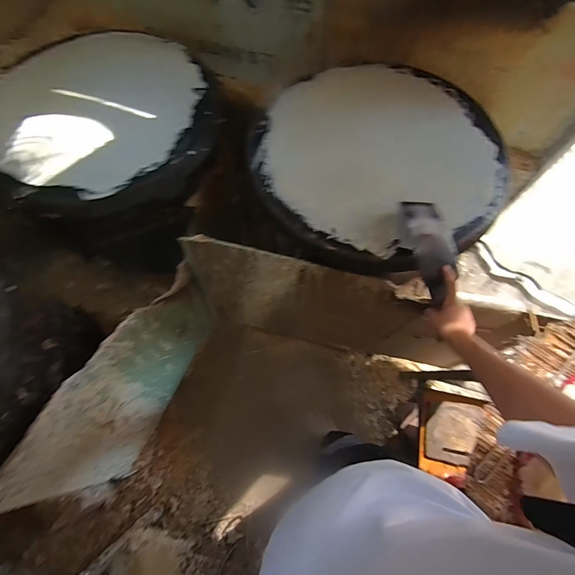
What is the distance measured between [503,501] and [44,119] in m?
1.272

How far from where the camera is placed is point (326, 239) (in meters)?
0.665

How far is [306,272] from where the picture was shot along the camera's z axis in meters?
0.796

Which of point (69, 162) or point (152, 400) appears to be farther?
point (152, 400)

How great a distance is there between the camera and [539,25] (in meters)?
0.769

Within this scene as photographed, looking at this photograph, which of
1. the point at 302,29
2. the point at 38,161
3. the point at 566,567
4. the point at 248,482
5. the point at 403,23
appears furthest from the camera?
the point at 248,482

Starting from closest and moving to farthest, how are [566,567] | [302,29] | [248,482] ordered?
[566,567], [302,29], [248,482]

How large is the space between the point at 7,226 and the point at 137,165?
1.868 ft

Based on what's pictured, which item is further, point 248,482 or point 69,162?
point 248,482

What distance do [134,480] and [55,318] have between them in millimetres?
635

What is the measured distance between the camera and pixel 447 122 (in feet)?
2.407

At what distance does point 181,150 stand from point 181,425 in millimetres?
965

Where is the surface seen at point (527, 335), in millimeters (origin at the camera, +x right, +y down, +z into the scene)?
(540, 108, 691)

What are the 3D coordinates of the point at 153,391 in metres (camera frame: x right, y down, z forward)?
(-0.448, 0.347, 1.020)

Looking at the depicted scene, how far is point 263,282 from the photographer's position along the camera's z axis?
35.55 inches

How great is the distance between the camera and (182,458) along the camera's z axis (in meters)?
1.129

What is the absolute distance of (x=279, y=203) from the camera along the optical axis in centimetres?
68.4

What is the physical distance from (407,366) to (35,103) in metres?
1.451

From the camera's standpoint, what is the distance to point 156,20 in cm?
101.6

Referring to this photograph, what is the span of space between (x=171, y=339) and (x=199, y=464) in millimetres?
496

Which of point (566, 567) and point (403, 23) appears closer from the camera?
point (566, 567)

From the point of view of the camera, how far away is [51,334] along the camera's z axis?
2.417 ft

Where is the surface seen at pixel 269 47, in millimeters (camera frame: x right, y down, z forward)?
(-58, -782, 999)
